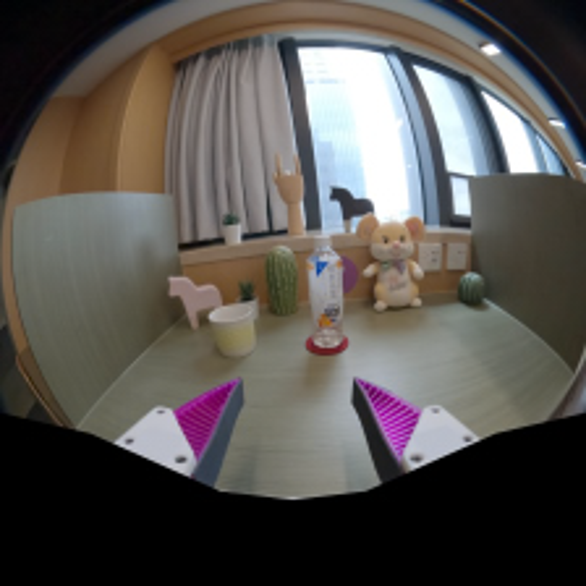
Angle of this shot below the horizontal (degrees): 18
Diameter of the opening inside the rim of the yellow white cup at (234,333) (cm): 9
